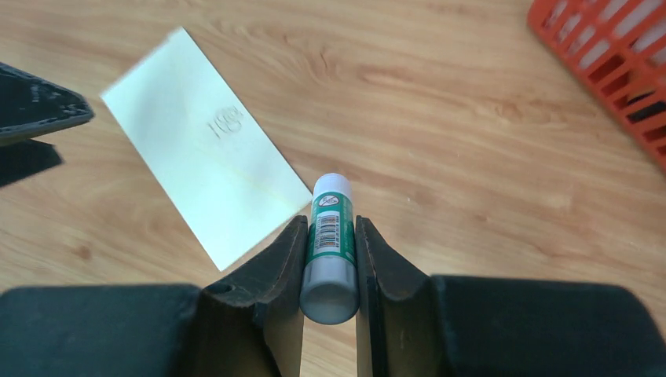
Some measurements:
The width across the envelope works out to eleven centimetres.
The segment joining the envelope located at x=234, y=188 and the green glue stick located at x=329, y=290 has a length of twenty-three centimetres.
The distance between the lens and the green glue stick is ten centimetres.
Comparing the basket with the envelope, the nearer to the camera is the basket.
